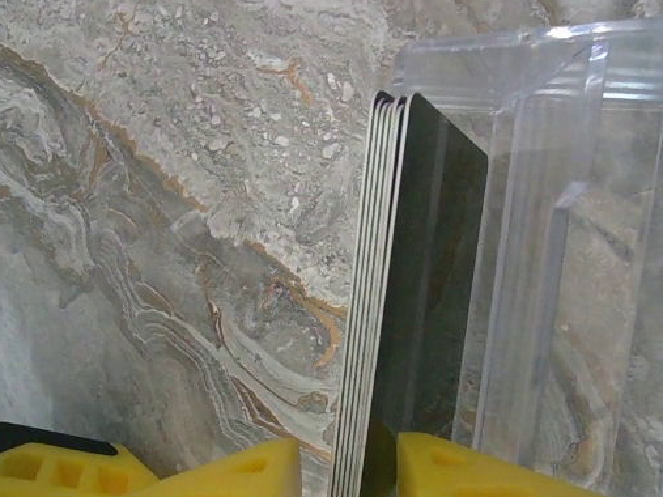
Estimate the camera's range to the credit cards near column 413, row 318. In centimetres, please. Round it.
About 9cm.
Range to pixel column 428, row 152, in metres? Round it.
About 0.09m.
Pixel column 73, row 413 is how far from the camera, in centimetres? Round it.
About 19cm.
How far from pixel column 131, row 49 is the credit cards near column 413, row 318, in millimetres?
About 142mm.
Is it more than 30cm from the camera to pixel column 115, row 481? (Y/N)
N.
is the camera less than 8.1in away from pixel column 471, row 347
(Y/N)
Y.
